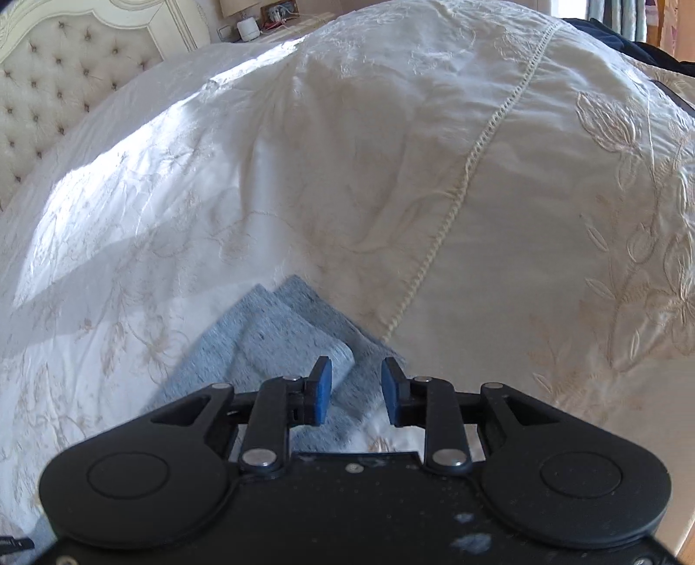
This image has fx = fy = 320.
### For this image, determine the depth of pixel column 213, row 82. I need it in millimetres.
607 mm

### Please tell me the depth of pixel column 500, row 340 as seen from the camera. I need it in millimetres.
171 mm

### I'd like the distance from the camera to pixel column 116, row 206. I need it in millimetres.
436 mm

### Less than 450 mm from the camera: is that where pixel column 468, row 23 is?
yes

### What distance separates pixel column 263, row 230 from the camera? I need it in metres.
0.297 m

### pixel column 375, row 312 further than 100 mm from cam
yes

